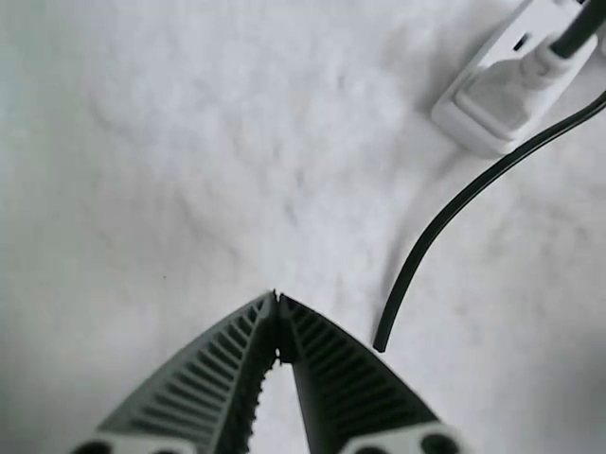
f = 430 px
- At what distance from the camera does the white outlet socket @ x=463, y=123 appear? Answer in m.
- I'd estimate 0.142 m.
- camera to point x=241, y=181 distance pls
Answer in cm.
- That's 16.6 cm.
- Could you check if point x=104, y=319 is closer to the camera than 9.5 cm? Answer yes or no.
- no
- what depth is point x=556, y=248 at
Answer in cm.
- I'd estimate 16.1 cm.
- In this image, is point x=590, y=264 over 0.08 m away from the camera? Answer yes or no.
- yes
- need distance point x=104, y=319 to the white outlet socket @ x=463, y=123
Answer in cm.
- Approximately 15.4 cm.
